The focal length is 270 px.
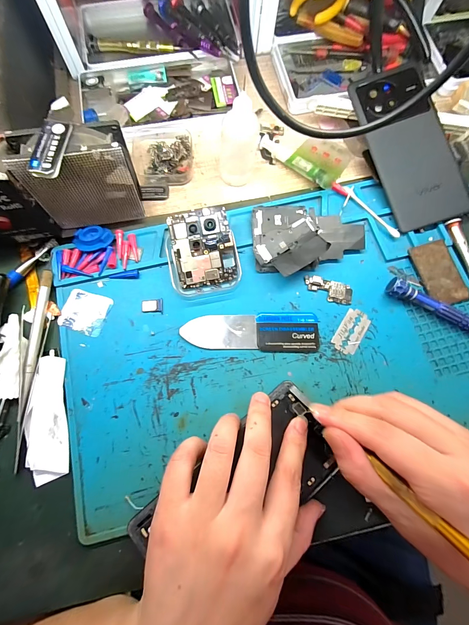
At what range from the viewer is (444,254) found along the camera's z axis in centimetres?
27.2

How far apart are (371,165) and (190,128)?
0.642 ft

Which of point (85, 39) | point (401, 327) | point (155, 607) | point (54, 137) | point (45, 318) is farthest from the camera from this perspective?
point (85, 39)

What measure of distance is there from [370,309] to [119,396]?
0.769 ft

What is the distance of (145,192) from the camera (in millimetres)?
269

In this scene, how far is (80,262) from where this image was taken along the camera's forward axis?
0.248 meters

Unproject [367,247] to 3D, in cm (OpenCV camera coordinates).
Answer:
(12.8, -6.4, 27.5)

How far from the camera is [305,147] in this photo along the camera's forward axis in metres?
0.294

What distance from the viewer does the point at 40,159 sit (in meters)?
0.171

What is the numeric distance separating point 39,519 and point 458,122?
20.71 inches

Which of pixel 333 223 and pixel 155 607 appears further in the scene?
pixel 333 223

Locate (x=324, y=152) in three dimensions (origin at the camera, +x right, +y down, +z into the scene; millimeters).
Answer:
(94, -170, 296)

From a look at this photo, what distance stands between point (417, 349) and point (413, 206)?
0.138 meters

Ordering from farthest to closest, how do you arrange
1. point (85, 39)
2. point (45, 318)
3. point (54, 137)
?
1. point (85, 39)
2. point (45, 318)
3. point (54, 137)

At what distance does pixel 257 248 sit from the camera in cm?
25.6

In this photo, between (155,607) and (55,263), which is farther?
(55,263)

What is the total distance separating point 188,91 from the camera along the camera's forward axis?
1.005 ft

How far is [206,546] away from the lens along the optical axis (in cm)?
14.9

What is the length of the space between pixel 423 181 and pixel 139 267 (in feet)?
0.941

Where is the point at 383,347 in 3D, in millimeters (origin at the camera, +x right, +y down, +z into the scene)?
(130, 31, 251)

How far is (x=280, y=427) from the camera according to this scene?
0.717 ft

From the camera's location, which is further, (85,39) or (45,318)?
(85,39)

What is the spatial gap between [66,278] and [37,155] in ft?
0.344
